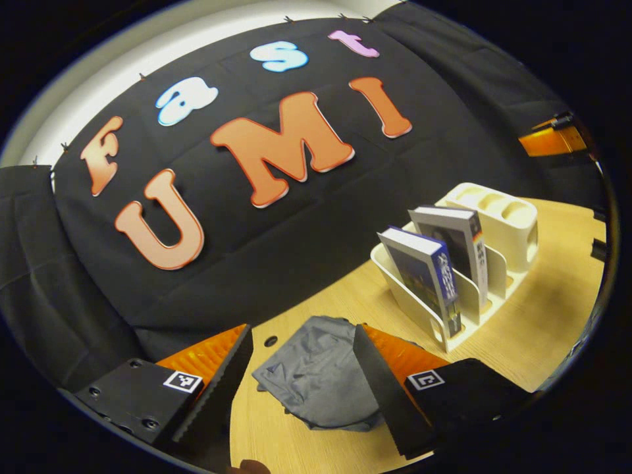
From where this photo was taken, how far away is pixel (174,305)? No need to be exact. Use a full sentence.
Measured from the camera, pixel (174,305) is 610 millimeters away.
Let me know the depth of pixel (210,149). No need to be exact. Use a full sentence.
The distance between the lens and pixel (210,149) is 515 millimeters.
What's the z-distance of pixel (256,213) from the camera? No need to be exact. Use a full sentence.
In this image, the depth of pixel (256,213) is roughly 599 millimeters.
Please compute the straight-line distance between pixel (210,149) and pixel (253,192). No need to be exact. Use a full sentence.
The distance of pixel (210,149) from pixel (253,192) is about 203 millimeters.
What depth does the camera see pixel (145,224) at? No need to be exact. Use a full sentence.
The distance from the camera to pixel (145,224) comes out to 508 millimeters.
